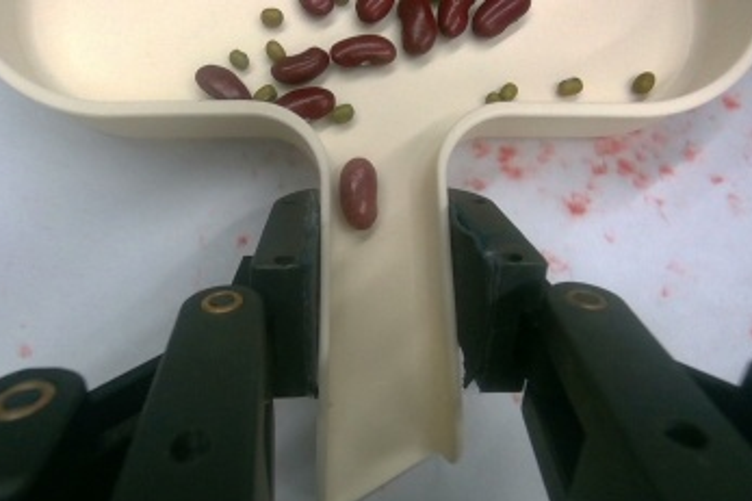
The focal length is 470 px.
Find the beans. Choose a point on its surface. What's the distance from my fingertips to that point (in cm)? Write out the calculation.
Where the fingertips would meet: pixel (376, 240), depth: about 10.8 cm
Beans: pixel (345, 55), depth: about 10.5 cm
Ahead = object depth - fingertip depth = 10.5 - 10.8 = -0.3 cm
Right of the fingertips: about -0.7 cm
Down from the fingertips: about -4.1 cm
Straight-line distance = sqrt(ahead^2 + right^2 + down^2) = sqrt((-0.3)^2 + (-0.7)^2 + (-4.1)^2) = 4.2 cm
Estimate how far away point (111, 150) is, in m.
0.117
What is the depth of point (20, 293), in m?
0.113
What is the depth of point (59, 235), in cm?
11.5
